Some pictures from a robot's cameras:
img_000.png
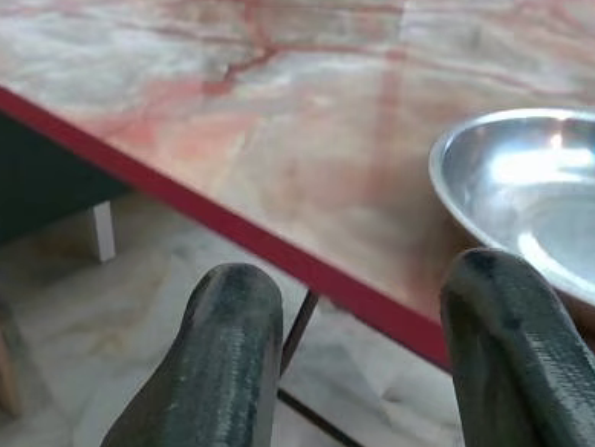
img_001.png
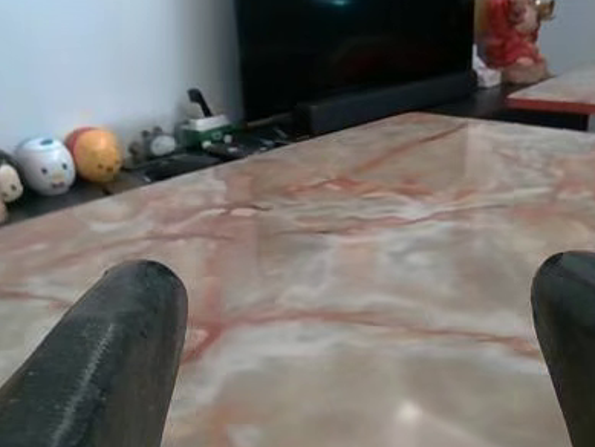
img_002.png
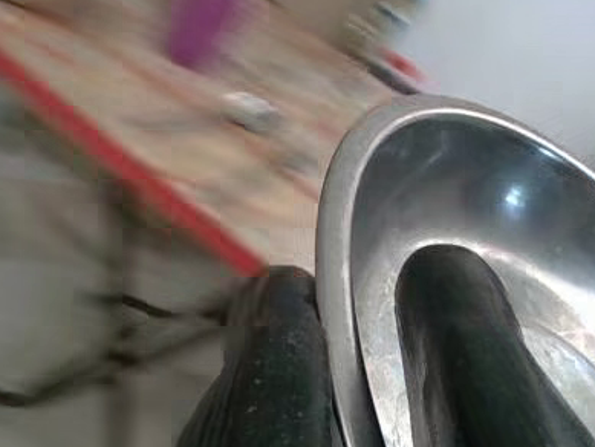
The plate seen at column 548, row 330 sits eighteen centimetres from the camera.
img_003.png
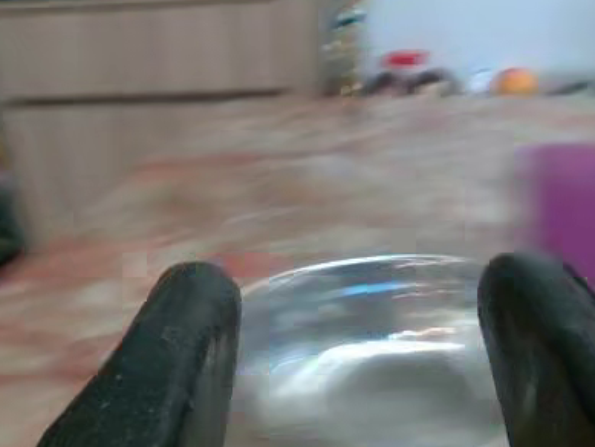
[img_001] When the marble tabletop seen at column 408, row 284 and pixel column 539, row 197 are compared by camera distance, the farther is pixel column 539, row 197.
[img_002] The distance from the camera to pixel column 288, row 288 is nine centimetres.
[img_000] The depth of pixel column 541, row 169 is thirty-four centimetres.
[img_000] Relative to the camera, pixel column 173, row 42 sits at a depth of fifty-two centimetres.
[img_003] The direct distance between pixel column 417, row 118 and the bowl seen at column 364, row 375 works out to sixty centimetres.
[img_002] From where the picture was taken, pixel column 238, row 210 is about forty-four centimetres away.
